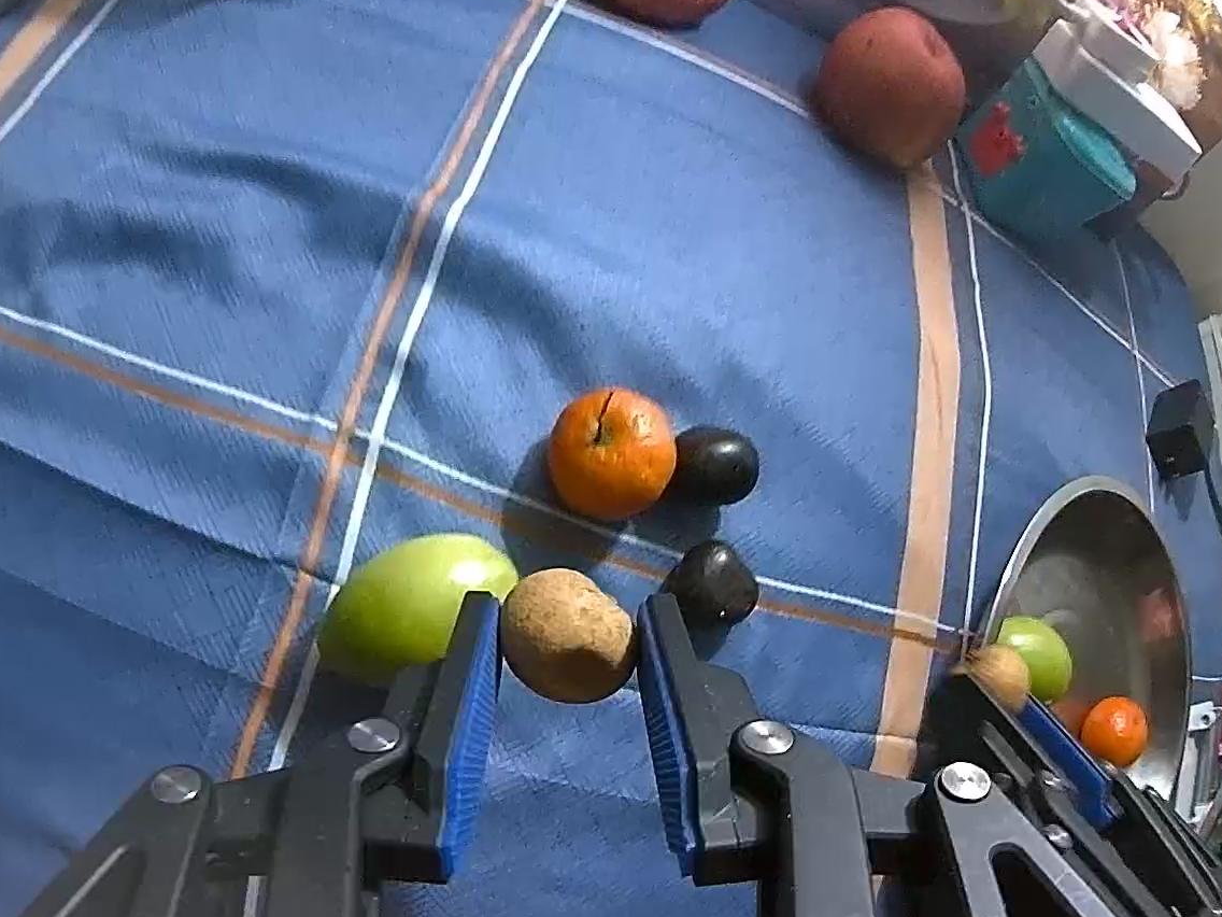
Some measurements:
Question: Out of the tan round fruit at pixel [564, 629] and the brown fruit at pixel [893, 89], which is the smaller object in actual size?
[A] the brown fruit
[B] the tan round fruit
Answer: B

Question: Which direction on screen, down or up, brings the brown fruit at pixel [893, 89] to the steel bowl at pixel [1090, 565]?
[A] down
[B] up
Answer: A

Question: When the brown fruit at pixel [893, 89] is moved to the green fruit at pixel [391, 619], is the motion up or down in the image?
[A] up
[B] down
Answer: B

Question: The cloth at pixel [93, 327] stays where it is. Does the steel bowl at pixel [1090, 565] need to be moved left or right to reach it?
[A] left
[B] right
Answer: A

